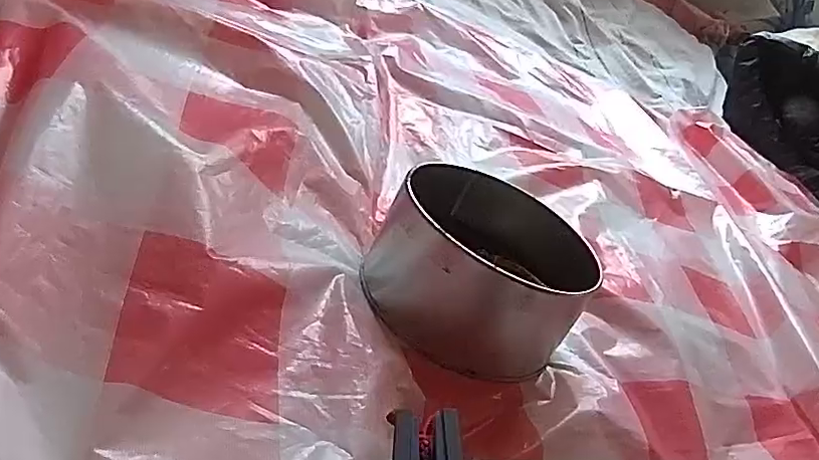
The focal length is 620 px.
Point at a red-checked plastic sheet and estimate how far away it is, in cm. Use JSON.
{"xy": [3, 193], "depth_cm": 16.1}
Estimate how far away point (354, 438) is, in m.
0.192
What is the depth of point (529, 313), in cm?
23.5
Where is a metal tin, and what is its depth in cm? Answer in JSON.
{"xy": [477, 274], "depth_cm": 22.8}
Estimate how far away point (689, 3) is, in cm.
114.5
